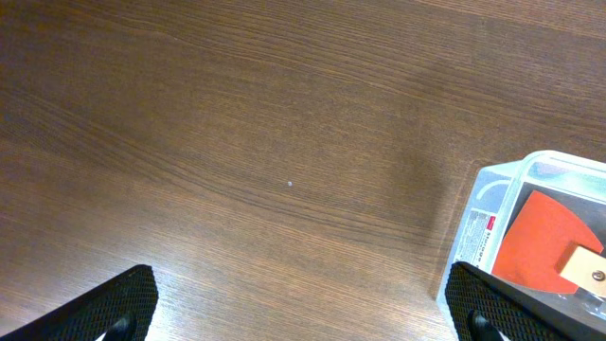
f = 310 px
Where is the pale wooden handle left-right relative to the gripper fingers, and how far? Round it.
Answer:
Right by 0.27m.
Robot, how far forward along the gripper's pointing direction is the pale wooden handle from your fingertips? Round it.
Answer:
0.15m.
